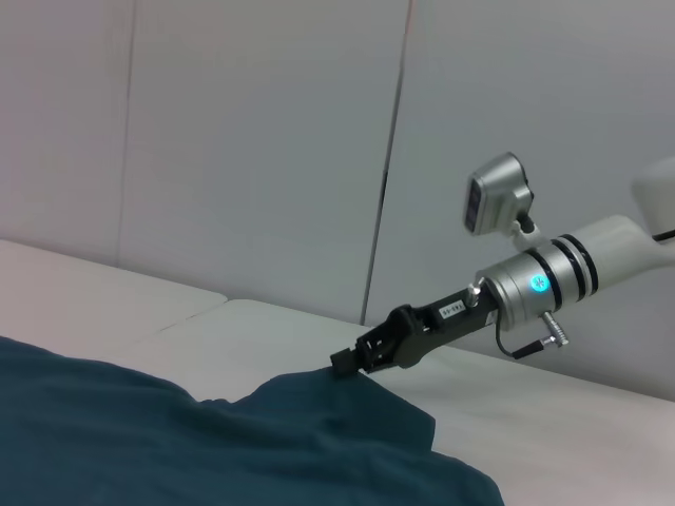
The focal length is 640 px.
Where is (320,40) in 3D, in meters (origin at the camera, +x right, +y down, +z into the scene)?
(-0.013, -0.278, 0.827)

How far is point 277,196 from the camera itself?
0.883 m

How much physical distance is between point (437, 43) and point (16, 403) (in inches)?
23.49

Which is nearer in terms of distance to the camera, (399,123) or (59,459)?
(59,459)

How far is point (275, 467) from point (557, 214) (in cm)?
47.8

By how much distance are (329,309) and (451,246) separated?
0.191 metres

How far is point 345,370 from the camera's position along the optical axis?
583mm

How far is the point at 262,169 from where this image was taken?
88.3 cm

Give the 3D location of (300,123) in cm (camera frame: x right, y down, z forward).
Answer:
(-4.1, -17.8, 85.5)

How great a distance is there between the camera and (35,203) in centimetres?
101.0

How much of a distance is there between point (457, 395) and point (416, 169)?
294 millimetres

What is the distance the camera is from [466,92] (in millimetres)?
782

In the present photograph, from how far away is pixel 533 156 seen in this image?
77.1cm

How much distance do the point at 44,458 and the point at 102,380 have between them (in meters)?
0.131

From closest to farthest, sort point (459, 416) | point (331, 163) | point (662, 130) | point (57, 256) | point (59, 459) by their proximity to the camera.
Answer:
point (59, 459) < point (459, 416) < point (662, 130) < point (331, 163) < point (57, 256)

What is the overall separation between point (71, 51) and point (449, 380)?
0.706 m

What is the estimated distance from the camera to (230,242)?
36.21 inches

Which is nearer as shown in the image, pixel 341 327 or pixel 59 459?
pixel 59 459

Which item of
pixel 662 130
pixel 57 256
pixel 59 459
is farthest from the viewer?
pixel 57 256

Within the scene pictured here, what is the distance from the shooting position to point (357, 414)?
22.12 inches

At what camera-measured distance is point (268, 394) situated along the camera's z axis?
1.918ft

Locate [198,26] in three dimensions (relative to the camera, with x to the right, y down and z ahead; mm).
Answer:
(-178, -312, 875)

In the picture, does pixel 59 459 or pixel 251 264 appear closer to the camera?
pixel 59 459
